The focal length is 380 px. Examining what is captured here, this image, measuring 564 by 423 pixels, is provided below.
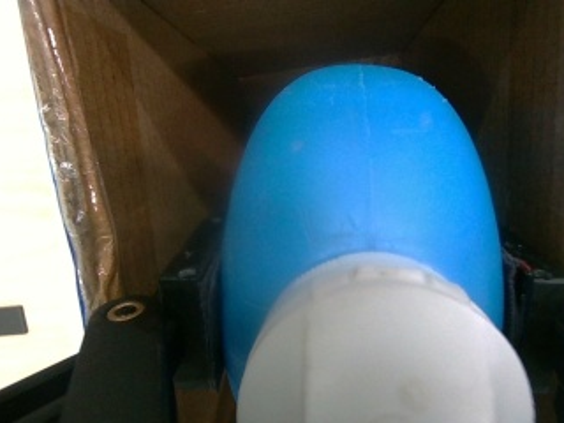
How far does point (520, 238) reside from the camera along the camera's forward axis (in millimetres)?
76

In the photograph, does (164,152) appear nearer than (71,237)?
No

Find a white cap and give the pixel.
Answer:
[385, 353]

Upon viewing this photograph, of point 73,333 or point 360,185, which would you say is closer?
point 360,185

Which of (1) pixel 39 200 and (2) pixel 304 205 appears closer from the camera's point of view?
(2) pixel 304 205

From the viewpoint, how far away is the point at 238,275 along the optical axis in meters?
0.08

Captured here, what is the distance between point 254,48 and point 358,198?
120 mm

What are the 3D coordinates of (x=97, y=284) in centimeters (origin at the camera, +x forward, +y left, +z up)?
(7.4, 3.4, -1.4)

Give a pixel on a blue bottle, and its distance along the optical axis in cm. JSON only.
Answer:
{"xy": [362, 201], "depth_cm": 6.8}

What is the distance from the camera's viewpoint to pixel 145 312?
0.07m

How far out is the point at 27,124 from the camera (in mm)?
267

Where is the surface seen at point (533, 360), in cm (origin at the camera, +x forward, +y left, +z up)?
(7.0, -4.8, -2.9)

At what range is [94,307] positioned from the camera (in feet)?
0.23

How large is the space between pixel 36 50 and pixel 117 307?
4.7 centimetres

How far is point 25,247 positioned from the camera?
0.28 m

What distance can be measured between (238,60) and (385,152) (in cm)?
12.9

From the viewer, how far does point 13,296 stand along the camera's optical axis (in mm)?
288

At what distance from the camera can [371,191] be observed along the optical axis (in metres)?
0.07

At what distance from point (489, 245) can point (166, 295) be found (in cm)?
6.2
